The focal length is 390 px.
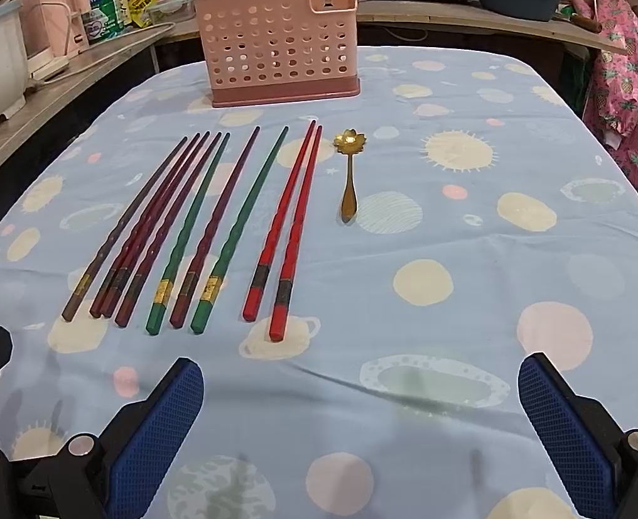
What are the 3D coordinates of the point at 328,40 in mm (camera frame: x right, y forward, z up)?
(5, 390, 246)

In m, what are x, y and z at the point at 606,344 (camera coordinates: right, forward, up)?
(0.164, 0.176, -0.050)

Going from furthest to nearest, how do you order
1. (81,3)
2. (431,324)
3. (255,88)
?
1. (81,3)
2. (255,88)
3. (431,324)

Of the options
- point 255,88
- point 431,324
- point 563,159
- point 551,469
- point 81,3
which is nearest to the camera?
point 551,469

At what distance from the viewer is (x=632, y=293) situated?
195mm

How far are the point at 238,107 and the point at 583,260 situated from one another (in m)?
0.40

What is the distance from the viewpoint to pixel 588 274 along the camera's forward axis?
212 mm

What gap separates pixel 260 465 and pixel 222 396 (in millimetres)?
44

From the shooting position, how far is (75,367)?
21.0 cm

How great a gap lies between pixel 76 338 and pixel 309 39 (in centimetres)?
37.5

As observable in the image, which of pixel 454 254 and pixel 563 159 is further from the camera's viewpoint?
pixel 563 159

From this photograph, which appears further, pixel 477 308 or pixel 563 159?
pixel 563 159

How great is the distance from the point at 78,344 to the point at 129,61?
0.73m

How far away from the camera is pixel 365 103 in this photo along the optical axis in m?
0.41

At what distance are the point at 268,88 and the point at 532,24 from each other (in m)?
0.68

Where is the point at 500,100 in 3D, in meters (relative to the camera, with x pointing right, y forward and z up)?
(0.212, 0.400, 0.190)

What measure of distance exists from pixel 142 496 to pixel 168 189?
0.978 feet

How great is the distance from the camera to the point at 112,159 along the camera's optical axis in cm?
39.6

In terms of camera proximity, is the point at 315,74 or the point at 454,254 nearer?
the point at 454,254

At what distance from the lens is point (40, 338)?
22.8cm

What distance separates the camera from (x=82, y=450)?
0.219ft

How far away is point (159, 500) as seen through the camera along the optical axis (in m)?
0.15

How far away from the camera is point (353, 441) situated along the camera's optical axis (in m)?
0.17
